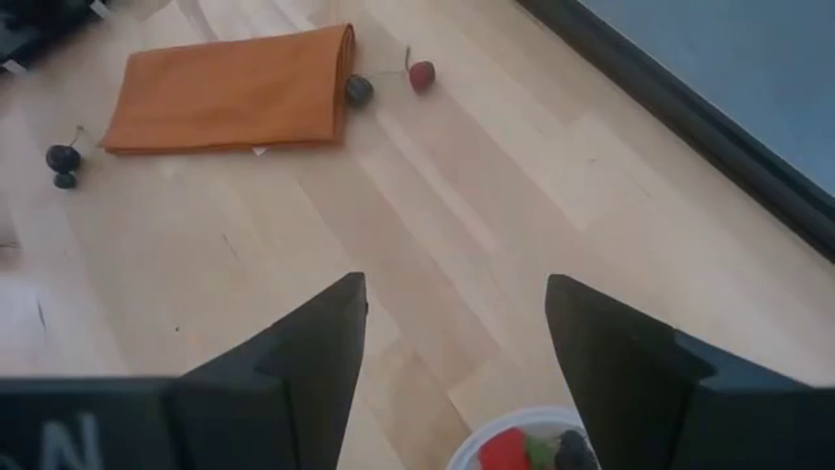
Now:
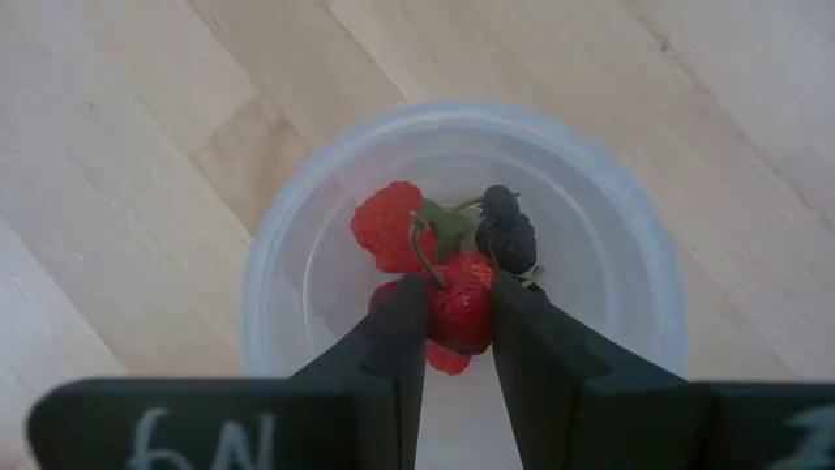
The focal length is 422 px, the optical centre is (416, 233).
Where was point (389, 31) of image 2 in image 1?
[493, 307]
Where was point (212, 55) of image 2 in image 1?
[374, 310]
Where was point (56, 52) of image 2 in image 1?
[274, 298]
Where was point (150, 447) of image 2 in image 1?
on the gripper
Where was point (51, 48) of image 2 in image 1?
[271, 295]
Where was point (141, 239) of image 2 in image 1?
hidden
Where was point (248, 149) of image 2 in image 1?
[393, 377]
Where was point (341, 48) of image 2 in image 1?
[460, 315]
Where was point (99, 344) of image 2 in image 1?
out of view
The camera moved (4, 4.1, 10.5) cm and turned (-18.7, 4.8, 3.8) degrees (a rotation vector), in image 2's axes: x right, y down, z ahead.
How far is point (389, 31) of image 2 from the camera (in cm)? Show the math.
Match in image 1: (493, 307)
Lens distortion: small
With the camera's turn undone = (493, 307) rotated by (18.7, -4.8, -3.8) degrees = (457, 164)
Disparity in y = 164 - 31 = 133 px
Pixels from centre = 164 - 233 = -69 px
Depth = (focal length · move down - pixels from centre · move ahead) / disparity = (422 · 4.1 - (-69) · 10.5) / 133 = (1730.2 - (-724.5)) / 133 = 2454.7 / 133 = 18.5 cm
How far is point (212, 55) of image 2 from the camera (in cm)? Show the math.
Match in image 1: (374, 310)
Lens distortion: small
With the camera's turn undone = (374, 310) rotated by (18.7, -4.8, -3.8) degrees = (339, 175)
Disparity in x = 339 - 212 = 127 px
Pixels from centre = 339 - 416 = -77 px
Depth = (focal length · move right - pixels from centre · move ahead) / disparity = (422 · 4 - (-77) · 10.5) / 127 = (1688 - (-808.5)) / 127 = 2496.5 / 127 = 19.7 cm
